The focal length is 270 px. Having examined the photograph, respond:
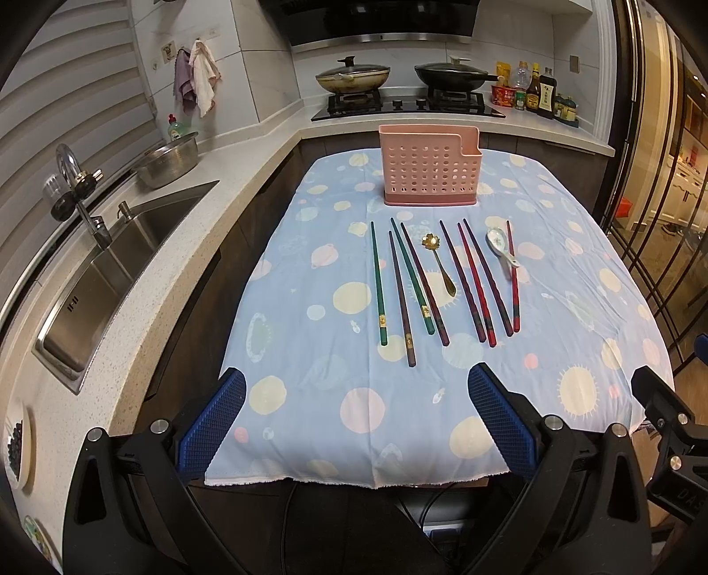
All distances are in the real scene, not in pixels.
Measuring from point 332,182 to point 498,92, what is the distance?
107.5cm

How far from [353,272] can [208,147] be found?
0.920 meters

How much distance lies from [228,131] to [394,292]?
0.931 metres

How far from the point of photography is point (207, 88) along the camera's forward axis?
0.653 meters

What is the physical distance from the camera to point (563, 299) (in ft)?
1.007

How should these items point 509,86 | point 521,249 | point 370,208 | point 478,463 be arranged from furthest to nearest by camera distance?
1. point 509,86
2. point 370,208
3. point 521,249
4. point 478,463

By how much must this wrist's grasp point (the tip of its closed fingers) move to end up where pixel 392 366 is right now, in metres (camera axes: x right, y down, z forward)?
(0.041, 0.051, 0.154)

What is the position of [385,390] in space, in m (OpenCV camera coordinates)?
(0.032, 0.107, 0.267)

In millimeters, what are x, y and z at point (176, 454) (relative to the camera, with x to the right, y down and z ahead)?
(-52, 49, 55)

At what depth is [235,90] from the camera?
0.711 meters

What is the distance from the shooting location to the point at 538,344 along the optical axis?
0.271m

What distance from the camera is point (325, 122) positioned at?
0.855 m

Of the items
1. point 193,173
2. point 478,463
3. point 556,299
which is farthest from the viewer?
point 193,173

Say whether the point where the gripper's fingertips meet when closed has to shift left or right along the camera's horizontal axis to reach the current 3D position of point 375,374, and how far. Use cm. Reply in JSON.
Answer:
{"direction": "right", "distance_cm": 2.2}

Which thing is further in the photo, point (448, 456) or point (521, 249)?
point (521, 249)

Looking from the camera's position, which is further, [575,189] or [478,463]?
[575,189]

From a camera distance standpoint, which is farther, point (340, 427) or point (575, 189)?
point (575, 189)

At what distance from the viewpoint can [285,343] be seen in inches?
12.64

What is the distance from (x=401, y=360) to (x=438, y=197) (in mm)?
330

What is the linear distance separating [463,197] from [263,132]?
2.485ft

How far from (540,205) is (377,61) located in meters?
1.149

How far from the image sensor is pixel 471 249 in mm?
395

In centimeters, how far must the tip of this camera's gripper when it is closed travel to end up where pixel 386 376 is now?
16.3

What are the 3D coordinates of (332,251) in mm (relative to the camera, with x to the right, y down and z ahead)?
(-34, -57, 427)

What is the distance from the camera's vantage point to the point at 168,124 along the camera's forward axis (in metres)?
0.767

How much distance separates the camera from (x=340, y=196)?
544 millimetres

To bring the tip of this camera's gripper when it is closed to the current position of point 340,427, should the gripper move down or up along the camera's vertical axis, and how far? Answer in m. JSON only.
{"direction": "down", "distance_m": 0.105}
